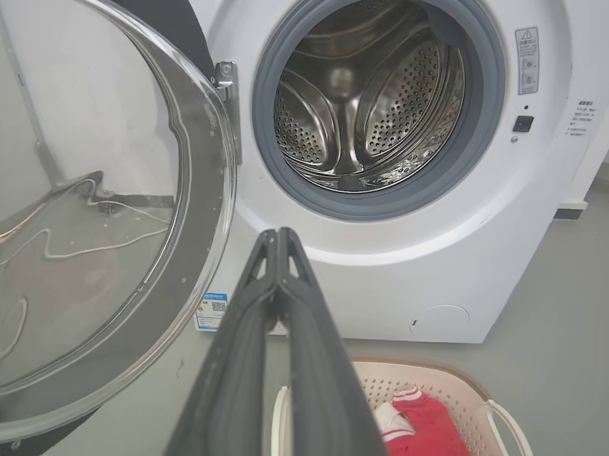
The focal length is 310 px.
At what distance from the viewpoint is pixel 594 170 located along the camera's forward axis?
109.1cm

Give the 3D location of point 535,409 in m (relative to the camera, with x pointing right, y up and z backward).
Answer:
(0.431, -0.341, -0.602)

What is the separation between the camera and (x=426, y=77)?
2.474 ft

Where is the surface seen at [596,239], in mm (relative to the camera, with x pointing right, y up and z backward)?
(983, -38, -1081)

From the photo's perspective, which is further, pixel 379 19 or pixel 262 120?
pixel 379 19

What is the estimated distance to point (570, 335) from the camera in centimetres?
74.8

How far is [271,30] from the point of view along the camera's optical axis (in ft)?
1.24

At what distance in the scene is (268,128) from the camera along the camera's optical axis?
0.44m

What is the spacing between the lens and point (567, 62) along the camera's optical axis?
38.7cm

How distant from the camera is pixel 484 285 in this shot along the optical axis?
584 mm

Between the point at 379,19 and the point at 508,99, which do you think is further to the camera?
the point at 379,19

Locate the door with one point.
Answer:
(197, 253)

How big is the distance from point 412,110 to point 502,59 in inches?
16.14

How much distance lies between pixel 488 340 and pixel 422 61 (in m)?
0.66

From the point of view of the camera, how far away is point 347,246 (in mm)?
552

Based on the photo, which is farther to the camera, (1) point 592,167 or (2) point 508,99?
(1) point 592,167

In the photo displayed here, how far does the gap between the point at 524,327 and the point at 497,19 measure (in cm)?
68.9

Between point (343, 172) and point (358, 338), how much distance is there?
1.437 feet
